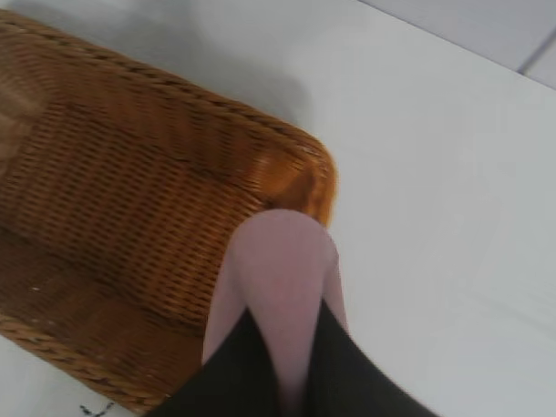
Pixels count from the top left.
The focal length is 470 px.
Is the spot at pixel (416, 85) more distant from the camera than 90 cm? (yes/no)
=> No
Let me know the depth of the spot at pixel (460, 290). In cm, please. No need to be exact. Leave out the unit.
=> 34
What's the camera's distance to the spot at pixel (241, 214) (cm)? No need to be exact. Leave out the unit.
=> 35
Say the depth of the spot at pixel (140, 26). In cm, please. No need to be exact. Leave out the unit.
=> 38
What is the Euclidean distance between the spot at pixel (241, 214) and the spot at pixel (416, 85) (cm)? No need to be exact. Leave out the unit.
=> 17
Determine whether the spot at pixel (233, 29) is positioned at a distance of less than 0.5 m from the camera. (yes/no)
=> Yes
